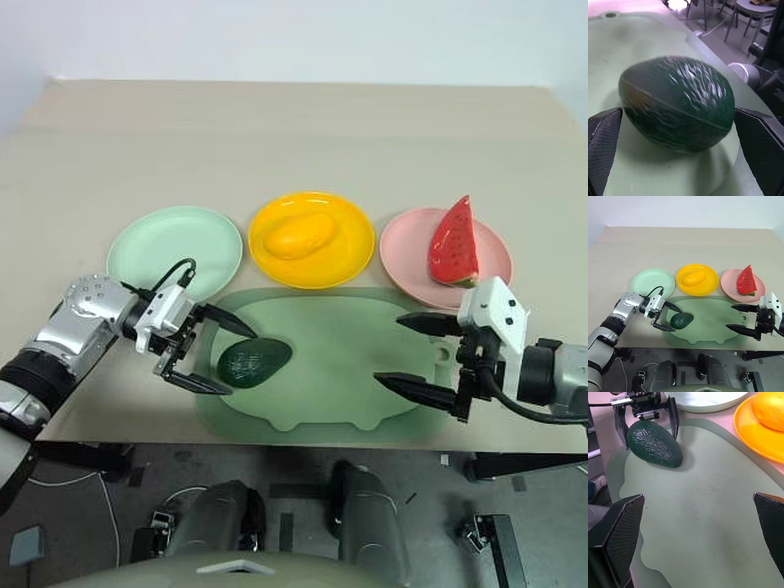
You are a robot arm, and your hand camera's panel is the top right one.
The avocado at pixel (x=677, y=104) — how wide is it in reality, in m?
about 0.065 meters
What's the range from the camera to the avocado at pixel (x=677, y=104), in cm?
about 7.8 centimeters
